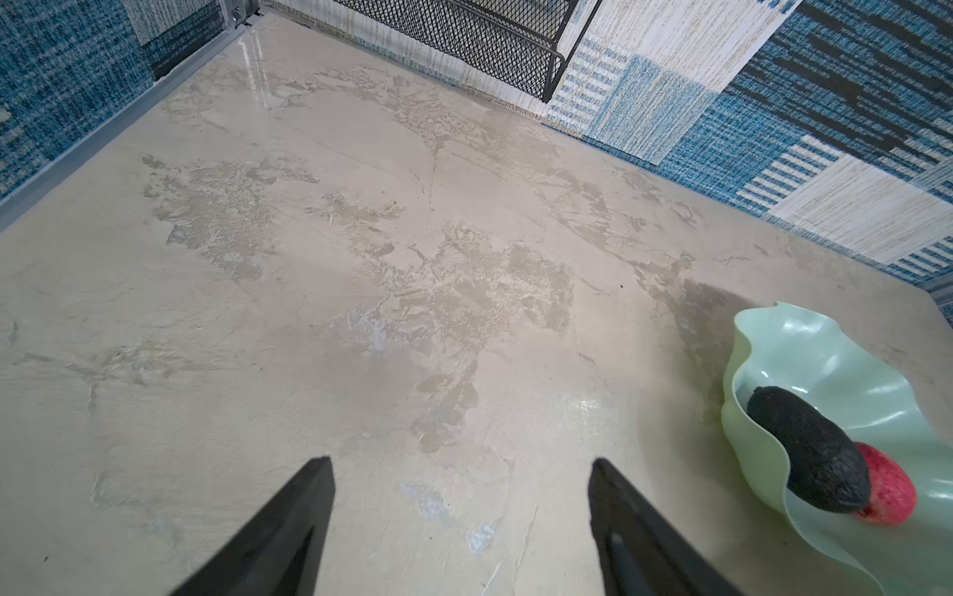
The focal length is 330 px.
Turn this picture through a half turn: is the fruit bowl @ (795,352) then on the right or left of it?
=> left
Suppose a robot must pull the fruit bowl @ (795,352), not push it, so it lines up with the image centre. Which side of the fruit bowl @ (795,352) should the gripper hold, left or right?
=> left
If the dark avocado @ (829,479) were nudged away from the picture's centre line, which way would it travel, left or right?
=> right
